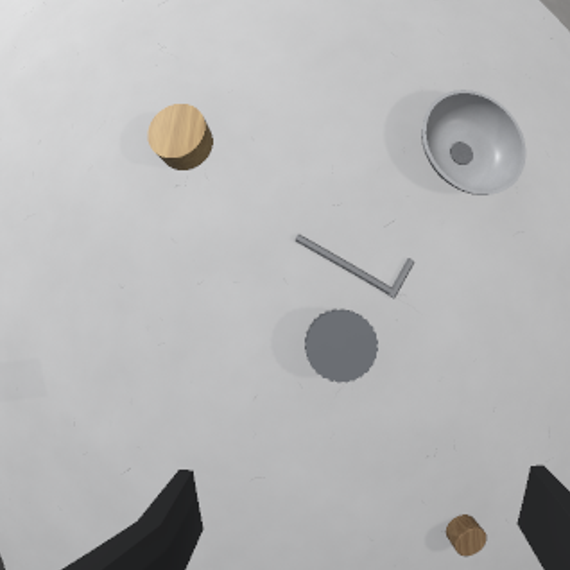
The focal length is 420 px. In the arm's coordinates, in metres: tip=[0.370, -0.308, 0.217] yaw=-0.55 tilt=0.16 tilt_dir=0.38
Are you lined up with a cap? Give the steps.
Cap: pixel (341, 345)
Where the gripper would land: (319, 370)
Gap right in the picture ≈ 0.014 m
Gap up in the picture ≈ 0.021 m
Picture right, in the arm's axes = (cos(yaw), sin(yaw)) = (cos(-0.55), sin(-0.55)) = (0.853, -0.523)
Picture up, in the arm's axes = (-sin(yaw), cos(yaw)) = (0.523, 0.853)
Move = gap right · picture right + gap up · picture up = 0.014 · (0.853, -0.523) + 0.021 · (0.523, 0.853) = (0.023, 0.011) m
Target = tip + move = (0.370, -0.308) + (0.023, 0.011) = (0.393, -0.297) m
Length of the move = √(0.023² + 0.011²) = 0.025 m
Lined up (within 0.02 m)? 0.025 ≥ 0.02, so no
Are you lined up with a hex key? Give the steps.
Hex key: pixel (359, 271)
Where the gripper would land: (319, 370)
Gap right in the picture ≈ 0.029 m
Gap up in the picture ≈ 0.074 m
Picture right, in the arm's axes = (cos(yaw), sin(yaw)) = (cos(-0.55), sin(-0.55)) = (0.853, -0.523)
Picture up, in the arm's axes = (-sin(yaw), cos(yaw)) = (0.523, 0.853)
Move = gap right · picture right + gap up · picture up = 0.029 · (0.853, -0.523) + 0.074 · (0.523, 0.853) = (0.063, 0.048) m
Target = tip + move = (0.370, -0.308) + (0.063, 0.048) = (0.433, -0.260) m
Length of the move = √(0.063² + 0.048²) = 0.079 m
Lined up (within 0.02 m)? 0.079 ≥ 0.02, so no
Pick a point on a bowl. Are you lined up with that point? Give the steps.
Bowl: pixel (483, 138)
Where the gripper would land: (319, 370)
Gap right in the picture ≈ 0.135 m
Gap up in the picture ≈ 0.189 m
Picture right, in the arm's axes = (cos(yaw), sin(yaw)) = (cos(-0.55), sin(-0.55)) = (0.853, -0.523)
Picture up, in the arm's axes = (-sin(yaw), cos(yaw)) = (0.523, 0.853)
Move = gap right · picture right + gap up · picture up = 0.135 · (0.853, -0.523) + 0.189 · (0.523, 0.853) = (0.214, 0.091) m
Target = tip + move = (0.370, -0.308) + (0.214, 0.091) = (0.584, -0.217) m
Length of the move = √(0.214² + 0.091²) = 0.233 m
Lined up (within 0.02 m)? 0.233 ≥ 0.02, so no
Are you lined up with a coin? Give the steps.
Coin: pixel (461, 153)
Where the gripper would land: (319, 370)
Gap right in the picture ≈ 0.113 m
Gap up in the picture ≈ 0.173 m
Picture right, in the arm's axes = (cos(yaw), sin(yaw)) = (cos(-0.55), sin(-0.55)) = (0.853, -0.523)
Picture up, in the arm's axes = (-sin(yaw), cos(yaw)) = (0.523, 0.853)
Move = gap right · picture right + gap up · picture up = 0.113 · (0.853, -0.523) + 0.173 · (0.523, 0.853) = (0.187, 0.088) m
Target = tip + move = (0.370, -0.308) + (0.187, 0.088) = (0.557, -0.220) m
Length of the move = √(0.187² + 0.088²) = 0.207 m
Lined up (within 0.02 m)? 0.207 ≥ 0.02, so no
